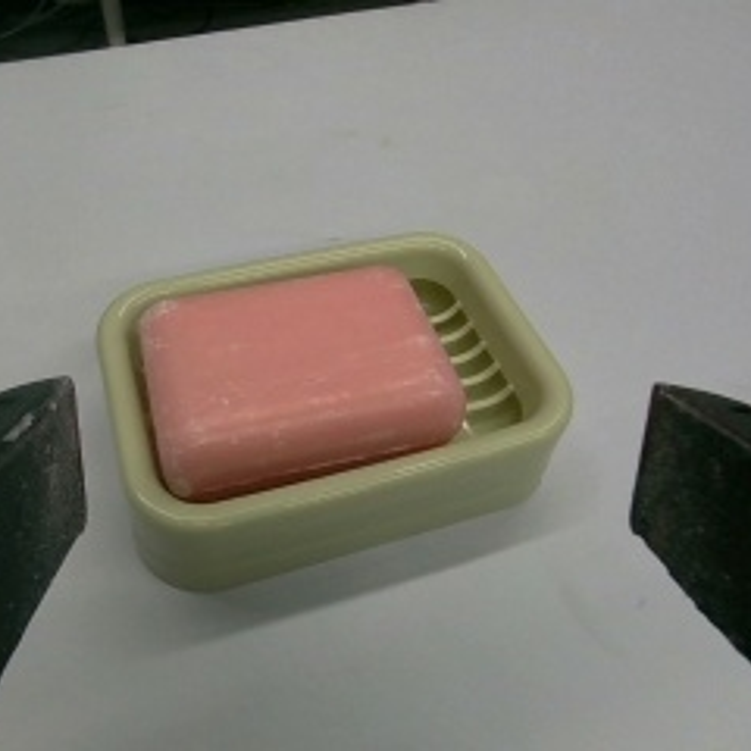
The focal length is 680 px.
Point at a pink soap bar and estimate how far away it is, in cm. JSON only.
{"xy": [301, 380], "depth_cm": 16.5}
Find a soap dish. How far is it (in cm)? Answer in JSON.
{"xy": [211, 546], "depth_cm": 16.1}
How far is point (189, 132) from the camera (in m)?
0.30
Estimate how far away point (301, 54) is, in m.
0.35
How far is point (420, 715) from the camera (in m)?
0.16
